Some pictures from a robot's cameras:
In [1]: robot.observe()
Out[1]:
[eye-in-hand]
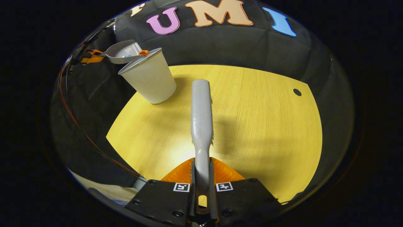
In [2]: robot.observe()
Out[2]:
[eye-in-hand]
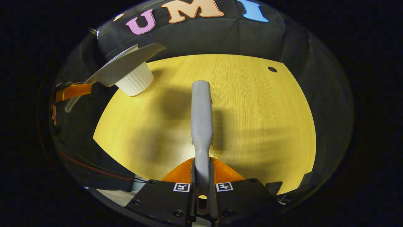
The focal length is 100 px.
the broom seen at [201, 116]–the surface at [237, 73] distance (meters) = 0.250
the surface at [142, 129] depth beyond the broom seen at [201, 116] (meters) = 0.112
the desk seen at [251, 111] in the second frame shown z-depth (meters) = 0.219
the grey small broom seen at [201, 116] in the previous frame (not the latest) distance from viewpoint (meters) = 0.122
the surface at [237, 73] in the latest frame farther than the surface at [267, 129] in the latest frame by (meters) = 0.089
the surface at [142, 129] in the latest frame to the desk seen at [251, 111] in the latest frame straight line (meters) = 0.284
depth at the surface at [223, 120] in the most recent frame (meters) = 0.219
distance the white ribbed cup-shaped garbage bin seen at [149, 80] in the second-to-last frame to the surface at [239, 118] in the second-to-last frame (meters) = 0.271
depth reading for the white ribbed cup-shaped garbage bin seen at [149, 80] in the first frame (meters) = 0.240
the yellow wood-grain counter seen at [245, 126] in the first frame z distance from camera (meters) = 0.230
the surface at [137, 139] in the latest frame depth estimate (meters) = 0.223
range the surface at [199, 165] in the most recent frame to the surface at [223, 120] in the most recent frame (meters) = 0.137
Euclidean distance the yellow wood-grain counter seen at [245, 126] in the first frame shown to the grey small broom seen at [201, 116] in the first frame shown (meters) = 0.155
